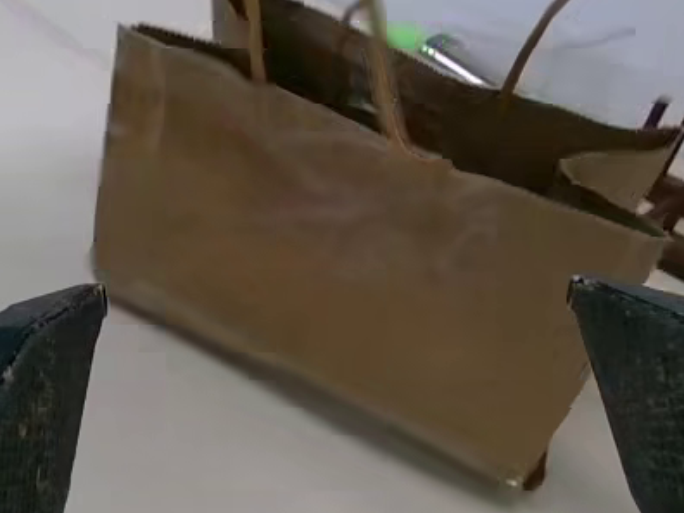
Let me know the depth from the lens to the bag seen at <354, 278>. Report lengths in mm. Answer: 248
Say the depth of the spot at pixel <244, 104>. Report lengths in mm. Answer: 240
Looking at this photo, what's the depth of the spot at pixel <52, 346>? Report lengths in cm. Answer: 7.8
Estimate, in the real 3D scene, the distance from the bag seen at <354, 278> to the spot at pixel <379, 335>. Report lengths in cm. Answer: 2.3
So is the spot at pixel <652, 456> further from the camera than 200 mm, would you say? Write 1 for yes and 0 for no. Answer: 0
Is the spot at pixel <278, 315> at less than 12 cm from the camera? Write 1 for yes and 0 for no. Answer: 0
